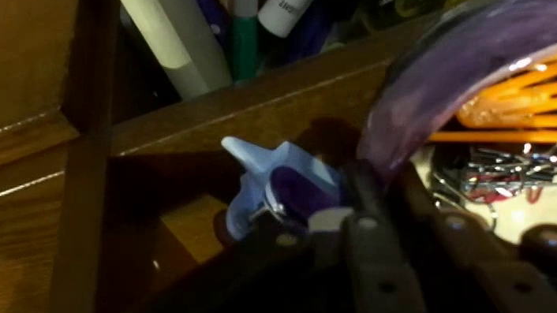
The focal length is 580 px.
Which is closer to where the photo was taken from, point (126,102) or point (106,218)?
A. point (106,218)
B. point (126,102)
Answer: A
Of point (365,292) and point (484,113), which lies nearer to the camera?
A. point (365,292)
B. point (484,113)
Answer: A
Say the depth of point (211,218).
A. 15.0 inches
B. 9.0 inches
C. 25.1 inches
Answer: B
I want to know how far point (484,113) is from point (365,292).
A. 3.5 inches
B. 1.8 inches
C. 7.2 inches
Answer: A
Estimate, in the real 3D scene, the distance from point (106,218) to point (162,15).
A. 1.2 inches
B. 1.9 inches
C. 3.1 inches
D. 0.7 inches
Answer: C
Need the farther of point (162,15) and point (415,122) from the camera.
A. point (162,15)
B. point (415,122)
Answer: A
Say how far point (211,218) is from point (415,122).
A. 14.5 inches
B. 4.2 inches
C. 7.8 inches
Answer: B
